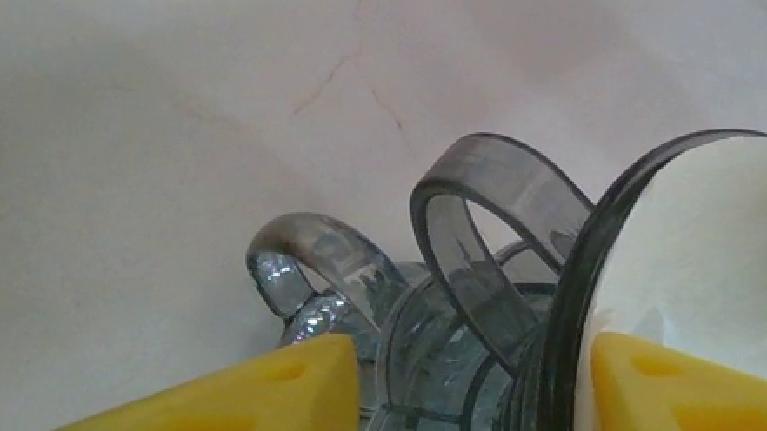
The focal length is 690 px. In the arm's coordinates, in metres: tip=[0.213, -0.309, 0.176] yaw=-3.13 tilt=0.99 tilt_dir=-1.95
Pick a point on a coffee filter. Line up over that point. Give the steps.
Coffee filter: pixel (717, 237)
Going straight down, the gripper lands at: (225, 404)
Offset right in the picture ≈ 0.045 m
Offset up in the picture ≈ 0.022 m
Picture right, in the arm's axes = (cos(yaw), sin(yaw)) = (cos(-3.13), sin(-3.13)) = (-1.000, -0.012)
Picture up, in the arm's axes = (-sin(yaw), cos(yaw)) = (0.012, -1.000)
Move = offset right × picture right + offset up × picture up = 0.045 × (-1.000, -0.012) + 0.022 × (0.012, -1.000) = (-0.045, -0.023) m
Goal = tip + move = (0.213, -0.309) + (-0.045, -0.023) = (0.168, -0.332) m
Distance to move = √((-0.045)² + (-0.023)²) = 0.051 m
Lined up before moving (within 0.02 m)? 0.051 ≥ 0.02, so no
